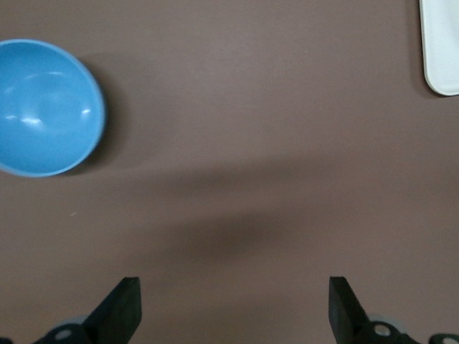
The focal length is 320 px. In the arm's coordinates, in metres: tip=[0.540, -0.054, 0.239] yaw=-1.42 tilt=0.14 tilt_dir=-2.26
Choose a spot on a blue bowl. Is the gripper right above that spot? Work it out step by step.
Blue bowl: pixel (48, 108)
Going straight down, the gripper lands at: (230, 177)
Error right in the picture ≈ -0.200 m
Error up in the picture ≈ 0.090 m
Picture right, in the arm's axes = (cos(yaw), sin(yaw)) = (cos(-1.42), sin(-1.42)) = (0.150, -0.989)
Picture up, in the arm's axes = (-sin(yaw), cos(yaw)) = (0.989, 0.150)
Move = error right × picture right + error up × picture up = -0.200 × (0.150, -0.989) + 0.090 × (0.989, 0.150) = (0.059, 0.211) m
New position = tip + move = (0.540, -0.054) + (0.059, 0.211) = (0.599, 0.157) m
Distance to move = √(0.059² + 0.211²) = 0.219 m
Lined up (within 0.02 m)? 0.219 ≥ 0.02, so no
